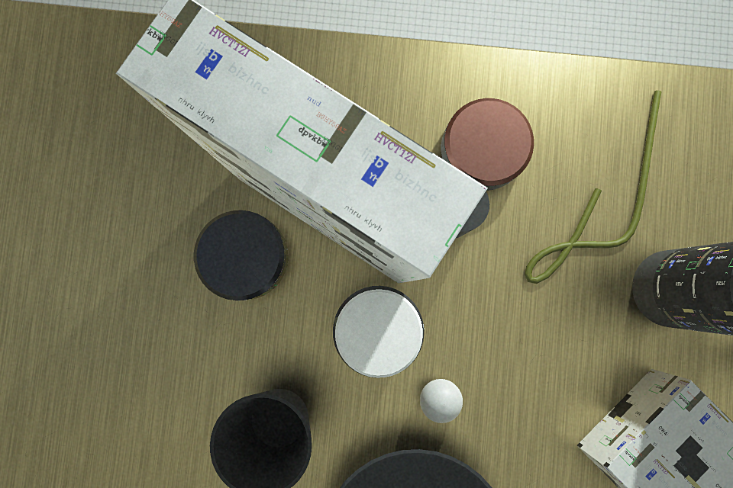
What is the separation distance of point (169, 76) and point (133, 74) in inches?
0.73

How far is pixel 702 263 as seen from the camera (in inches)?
17.72

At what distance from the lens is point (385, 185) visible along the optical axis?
28.2 cm

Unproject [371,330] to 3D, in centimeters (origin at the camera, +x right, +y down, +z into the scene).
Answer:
(0.4, 6.6, 42.7)

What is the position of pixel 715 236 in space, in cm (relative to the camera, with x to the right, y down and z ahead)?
(34.7, -0.7, 56.0)

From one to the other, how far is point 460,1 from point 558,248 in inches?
37.42

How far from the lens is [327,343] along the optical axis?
552 mm

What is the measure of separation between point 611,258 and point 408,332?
25.4 cm

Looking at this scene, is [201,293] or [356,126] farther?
[201,293]

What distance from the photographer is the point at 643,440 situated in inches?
18.83

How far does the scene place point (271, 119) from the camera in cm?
28.5

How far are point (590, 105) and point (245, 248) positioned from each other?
37.1cm

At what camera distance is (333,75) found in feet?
1.882

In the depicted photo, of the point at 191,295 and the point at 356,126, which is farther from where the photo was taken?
the point at 191,295

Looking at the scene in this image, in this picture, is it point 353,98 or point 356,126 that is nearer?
point 356,126

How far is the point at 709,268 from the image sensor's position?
0.436m

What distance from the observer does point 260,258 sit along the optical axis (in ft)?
1.719
